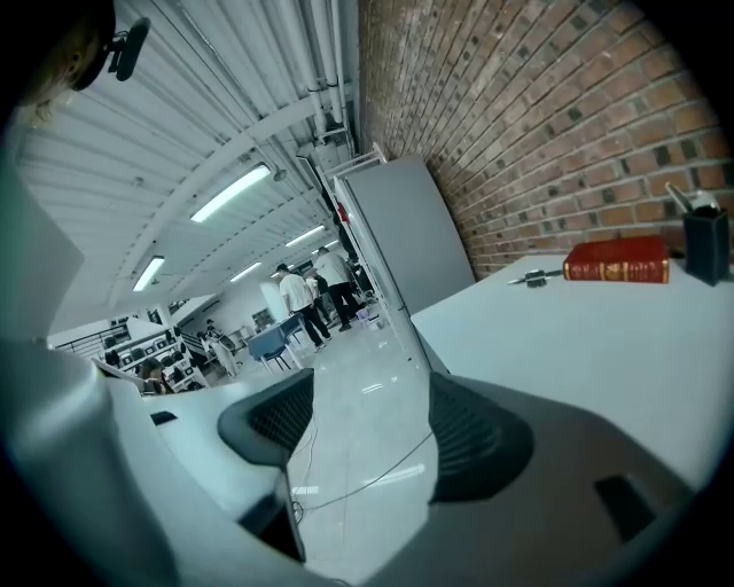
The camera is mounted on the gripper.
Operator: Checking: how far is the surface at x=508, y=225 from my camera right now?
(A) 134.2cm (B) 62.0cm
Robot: (B)
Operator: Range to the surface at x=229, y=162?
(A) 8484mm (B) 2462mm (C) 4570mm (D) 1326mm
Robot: (D)
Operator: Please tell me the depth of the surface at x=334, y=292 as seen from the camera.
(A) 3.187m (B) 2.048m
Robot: (A)
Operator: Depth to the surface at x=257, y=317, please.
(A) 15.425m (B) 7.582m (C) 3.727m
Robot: (C)
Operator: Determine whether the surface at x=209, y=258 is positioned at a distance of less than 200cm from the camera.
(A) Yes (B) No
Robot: (B)
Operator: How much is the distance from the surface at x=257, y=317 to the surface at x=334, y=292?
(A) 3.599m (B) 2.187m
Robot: (B)
